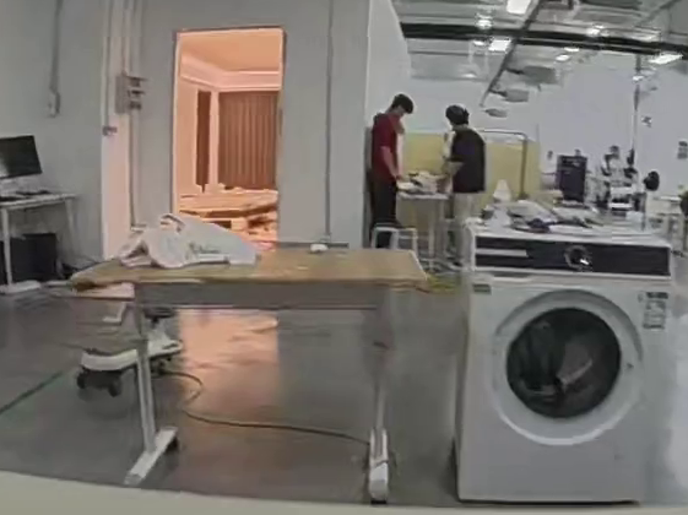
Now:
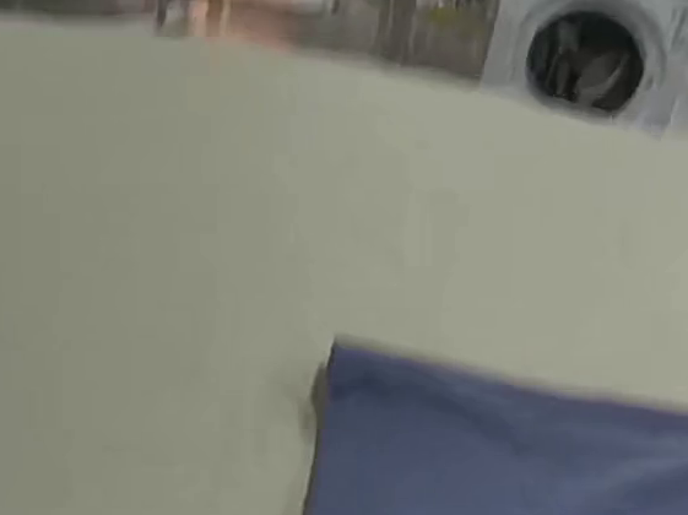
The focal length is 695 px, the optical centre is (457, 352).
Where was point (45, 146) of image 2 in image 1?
out of view
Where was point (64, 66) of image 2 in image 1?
out of view
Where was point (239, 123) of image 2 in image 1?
out of view
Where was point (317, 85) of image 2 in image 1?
out of view
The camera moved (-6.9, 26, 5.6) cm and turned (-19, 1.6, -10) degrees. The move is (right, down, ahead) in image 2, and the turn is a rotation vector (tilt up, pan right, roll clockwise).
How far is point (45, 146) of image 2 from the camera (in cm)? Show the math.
In image 1: out of view, so can't triangulate
Depth ≈ 49.1 cm
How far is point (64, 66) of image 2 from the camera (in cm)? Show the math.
In image 1: out of view, so can't triangulate
Depth ≈ 67.3 cm
